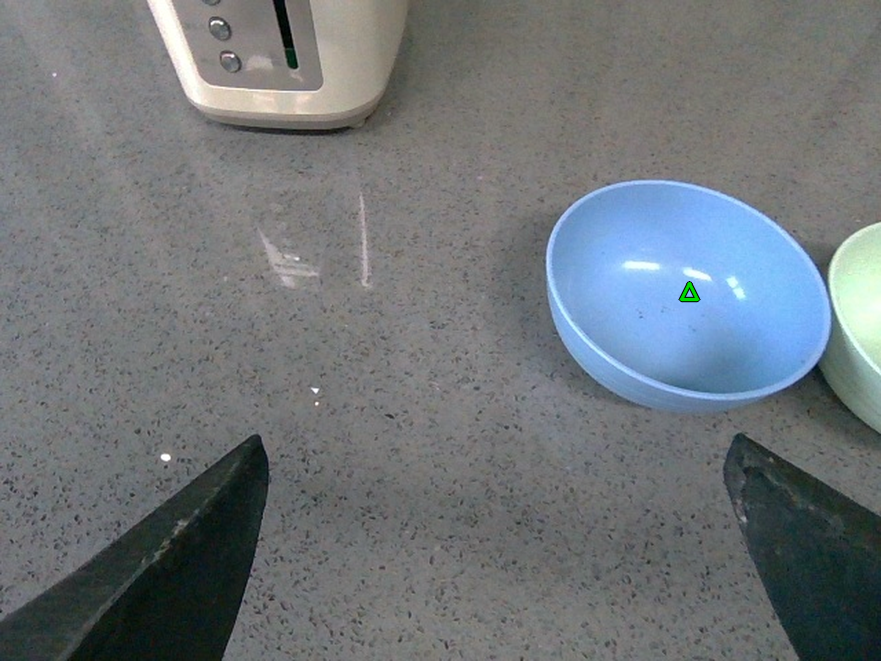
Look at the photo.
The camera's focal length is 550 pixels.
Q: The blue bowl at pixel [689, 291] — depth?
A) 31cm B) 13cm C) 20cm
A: A
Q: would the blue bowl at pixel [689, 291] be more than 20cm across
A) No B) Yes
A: A
